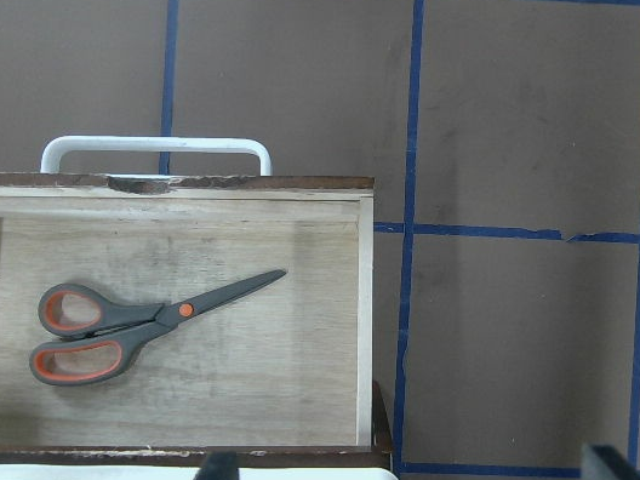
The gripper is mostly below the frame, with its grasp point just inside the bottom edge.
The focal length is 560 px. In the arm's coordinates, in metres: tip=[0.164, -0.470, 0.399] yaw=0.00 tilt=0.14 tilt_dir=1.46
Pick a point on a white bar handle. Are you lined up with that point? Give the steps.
White bar handle: pixel (62, 144)
Where the gripper would land: (373, 331)
Offset right in the picture ≈ -0.231 m
Offset up in the picture ≈ 0.154 m
Picture right, in the arm's axes = (cos(yaw), sin(yaw)) = (cos(0.00), sin(0.00)) = (1.000, 0.000)
Picture up, in the arm's axes = (-sin(yaw), cos(yaw)) = (0.000, 1.000)
Move = offset right × picture right + offset up × picture up = -0.231 × (1.000, 0.000) + 0.154 × (0.000, 1.000) = (-0.231, 0.154) m
New position = tip + move = (0.164, -0.470) + (-0.231, 0.154) = (-0.067, -0.316) m
Length of the move = √((-0.231)² + 0.154²) = 0.278 m
Lined up (within 0.02 m)? 0.278 ≥ 0.02, so no
